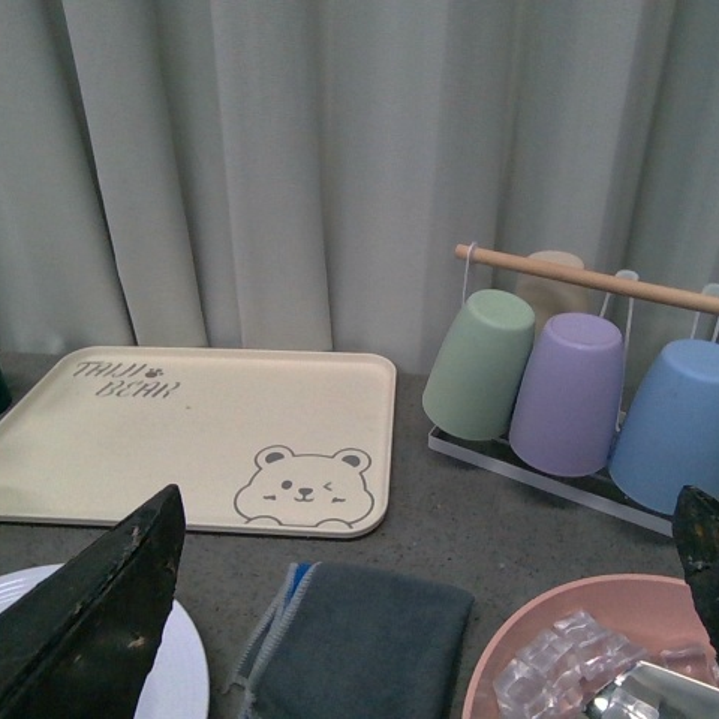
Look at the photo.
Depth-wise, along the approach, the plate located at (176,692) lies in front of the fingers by 0.13 m.
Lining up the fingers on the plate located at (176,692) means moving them 0.12 m to the left and 0.27 m down.
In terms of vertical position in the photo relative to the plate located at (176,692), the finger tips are further up.
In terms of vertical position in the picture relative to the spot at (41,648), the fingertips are further up.
